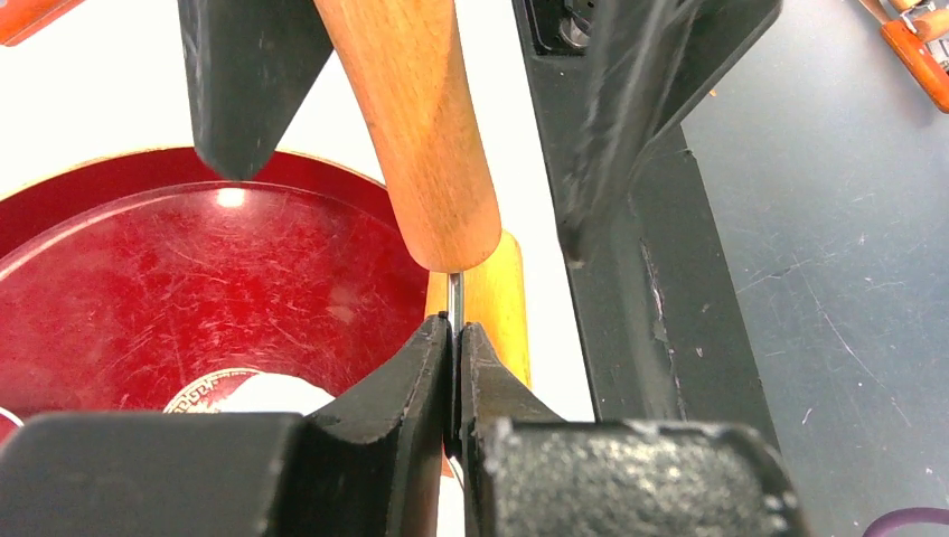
1. Sorting objects by depth in ascending order, with depth measured from the camera, which comes first, the black base rail @ (660, 291) or the thin metal blade @ (453, 293)?
The thin metal blade
2. If a tool sweeps the thin metal blade @ (453, 293) leftward in the camera image, does the thin metal blade @ (453, 293) get closer to the black base rail @ (660, 291)?
No
3. If you average the pixel positions of the black base rail @ (660, 291) and the thin metal blade @ (453, 293), is the result to the right or left of the thin metal blade @ (453, 293)?
Right
4. First claim: the thin metal blade @ (453, 293) is not nearer the camera than the black base rail @ (660, 291). Second claim: the black base rail @ (660, 291) is not nearer the camera than the thin metal blade @ (453, 293). Which is mistaken, the second claim or the first claim?
The first claim
5. After spinning the image a half circle, would the red tray @ (168, 291) lie right or left of centre?
Right
